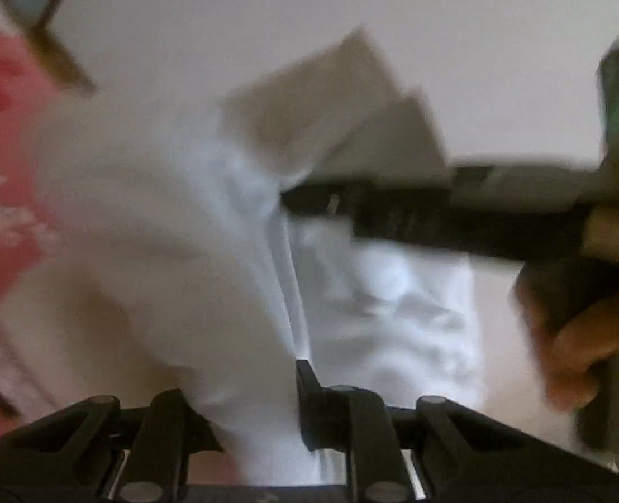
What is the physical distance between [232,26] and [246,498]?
4.081 ft

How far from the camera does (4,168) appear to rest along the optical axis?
325 millimetres

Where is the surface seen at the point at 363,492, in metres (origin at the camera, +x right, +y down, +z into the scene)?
(0.010, 0.040, 0.061)

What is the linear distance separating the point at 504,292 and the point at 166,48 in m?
1.238

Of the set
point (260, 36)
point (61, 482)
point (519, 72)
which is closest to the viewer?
point (61, 482)

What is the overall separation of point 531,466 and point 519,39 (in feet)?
3.623

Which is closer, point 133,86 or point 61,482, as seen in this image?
point 61,482

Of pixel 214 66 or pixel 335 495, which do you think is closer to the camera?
pixel 335 495

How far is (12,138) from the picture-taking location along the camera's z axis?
0.350 metres

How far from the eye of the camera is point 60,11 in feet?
3.972

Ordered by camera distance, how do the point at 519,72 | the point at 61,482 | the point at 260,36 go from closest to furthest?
the point at 61,482, the point at 519,72, the point at 260,36

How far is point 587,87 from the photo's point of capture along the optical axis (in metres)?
0.839

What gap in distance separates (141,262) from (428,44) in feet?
3.459

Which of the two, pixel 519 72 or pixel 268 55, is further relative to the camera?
pixel 268 55

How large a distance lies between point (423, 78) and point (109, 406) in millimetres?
1069

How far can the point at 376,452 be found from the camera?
0.245 feet

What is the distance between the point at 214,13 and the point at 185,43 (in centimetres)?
13.3

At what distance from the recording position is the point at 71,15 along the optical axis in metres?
1.203

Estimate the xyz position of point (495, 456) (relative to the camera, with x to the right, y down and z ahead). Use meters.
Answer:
(0.037, 0.038, 0.068)

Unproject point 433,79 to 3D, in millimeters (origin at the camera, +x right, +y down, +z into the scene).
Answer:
(323, -438, 971)

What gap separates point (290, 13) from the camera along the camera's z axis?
1016 mm

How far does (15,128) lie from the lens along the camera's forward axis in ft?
1.178

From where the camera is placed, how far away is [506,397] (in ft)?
3.848
